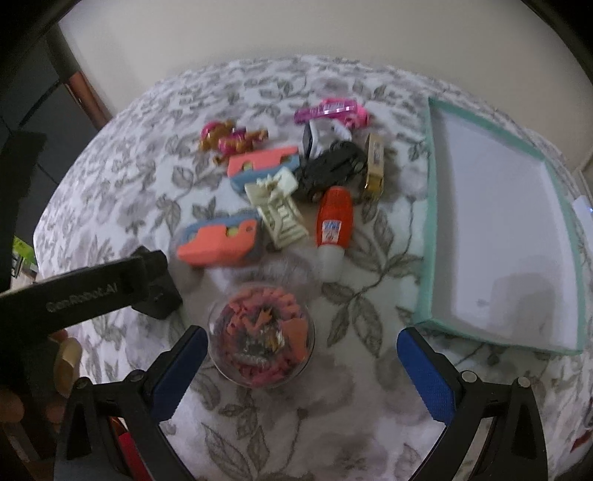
- Width across the red glue tube at [336, 211], please.
- 2.6 cm
- Determine the distance from the red glue tube at [336, 211] to the black toy car at [338, 164].
- 4.4 cm
